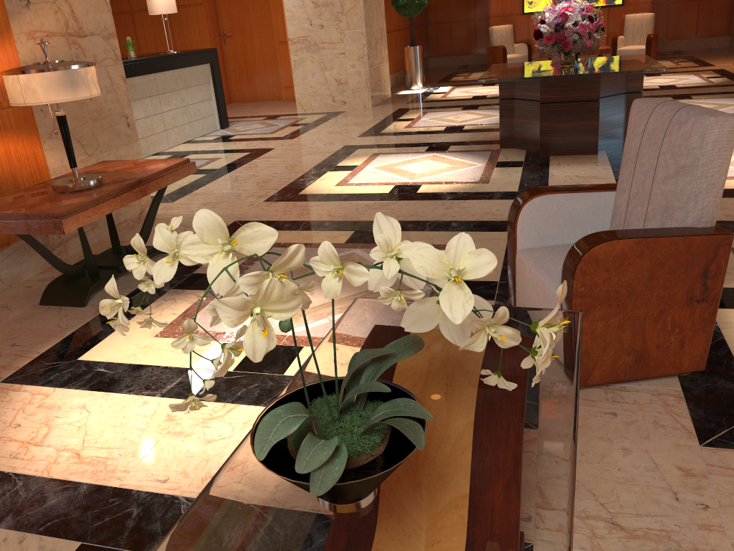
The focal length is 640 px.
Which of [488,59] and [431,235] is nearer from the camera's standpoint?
[431,235]

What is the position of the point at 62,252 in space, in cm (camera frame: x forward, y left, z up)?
(433, 207, -2)

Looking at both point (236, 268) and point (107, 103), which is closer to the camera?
point (236, 268)

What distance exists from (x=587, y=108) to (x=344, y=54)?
5259 millimetres

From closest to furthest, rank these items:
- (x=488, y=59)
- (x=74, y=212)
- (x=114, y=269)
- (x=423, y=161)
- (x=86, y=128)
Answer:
(x=74, y=212) → (x=114, y=269) → (x=86, y=128) → (x=423, y=161) → (x=488, y=59)

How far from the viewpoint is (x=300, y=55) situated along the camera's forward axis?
10.3 meters

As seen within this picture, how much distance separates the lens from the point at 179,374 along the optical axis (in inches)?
108

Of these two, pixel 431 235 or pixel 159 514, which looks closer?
pixel 159 514

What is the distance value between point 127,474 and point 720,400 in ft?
6.76

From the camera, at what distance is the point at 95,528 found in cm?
191

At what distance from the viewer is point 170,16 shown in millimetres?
12021

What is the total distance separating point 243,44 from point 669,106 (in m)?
11.0

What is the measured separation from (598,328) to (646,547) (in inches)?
30.1

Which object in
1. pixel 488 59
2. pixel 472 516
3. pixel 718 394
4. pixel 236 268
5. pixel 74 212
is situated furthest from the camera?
pixel 488 59

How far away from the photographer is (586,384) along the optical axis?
7.58 feet

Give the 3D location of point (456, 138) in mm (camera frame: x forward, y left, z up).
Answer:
(7199, -1011, 1268)

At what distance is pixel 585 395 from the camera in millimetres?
2328

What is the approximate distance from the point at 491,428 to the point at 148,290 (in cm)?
79

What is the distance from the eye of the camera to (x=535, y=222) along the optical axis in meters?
2.74

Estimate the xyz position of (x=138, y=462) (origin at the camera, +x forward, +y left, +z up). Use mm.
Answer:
(2191, 788, -732)

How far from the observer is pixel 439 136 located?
24.2ft

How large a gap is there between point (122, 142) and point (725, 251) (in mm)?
4234

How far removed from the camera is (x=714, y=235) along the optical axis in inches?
85.0
